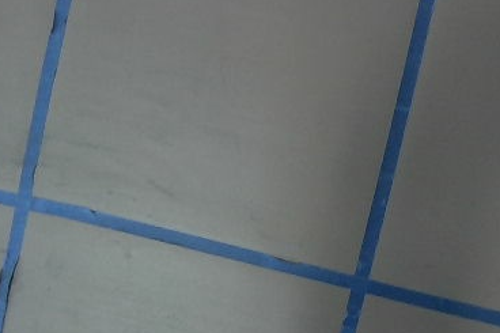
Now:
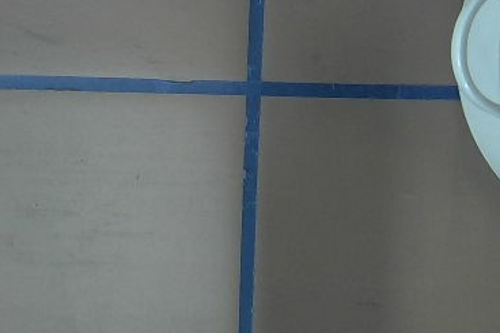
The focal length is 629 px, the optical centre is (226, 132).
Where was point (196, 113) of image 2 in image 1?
[296, 295]
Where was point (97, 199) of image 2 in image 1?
out of view
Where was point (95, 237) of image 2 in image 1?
out of view
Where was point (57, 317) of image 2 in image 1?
out of view
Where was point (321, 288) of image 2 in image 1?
out of view
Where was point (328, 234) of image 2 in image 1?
out of view
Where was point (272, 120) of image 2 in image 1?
[372, 320]
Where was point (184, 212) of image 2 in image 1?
out of view
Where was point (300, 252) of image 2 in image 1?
out of view
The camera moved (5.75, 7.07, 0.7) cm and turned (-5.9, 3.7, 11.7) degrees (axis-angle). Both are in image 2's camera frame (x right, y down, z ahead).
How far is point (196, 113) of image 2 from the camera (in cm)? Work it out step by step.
Match in image 1: (296, 295)
Lens distortion: small
Corrected for the turn = (296, 295) rotated by (5.9, -3.7, -11.7) degrees = (279, 214)
Parallax in y = 214 - 113 = 101 px
Pixels from centre = 214 - 132 = 82 px
Depth = (focal length · move down - pixels from centre · move ahead) / parallax = (629 · 7.07 - 82 · 0.7) / 101 = (4447.03 - 57.4) / 101 = 4389.63 / 101 = 43.5 cm
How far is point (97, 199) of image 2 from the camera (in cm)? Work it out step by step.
Match in image 1: out of view, so can't triangulate
Estimated depth ≈ 44.2 cm
